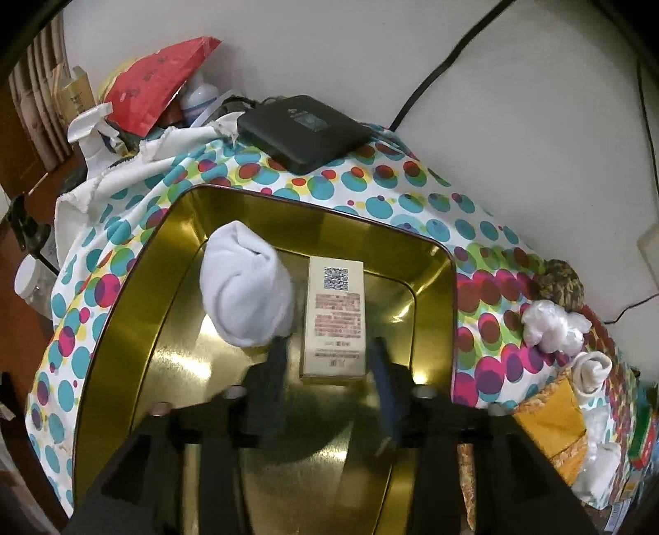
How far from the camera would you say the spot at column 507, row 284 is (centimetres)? 19.0
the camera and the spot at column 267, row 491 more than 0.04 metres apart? Yes.
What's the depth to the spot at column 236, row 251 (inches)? 4.2
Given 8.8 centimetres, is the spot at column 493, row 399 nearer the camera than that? No.
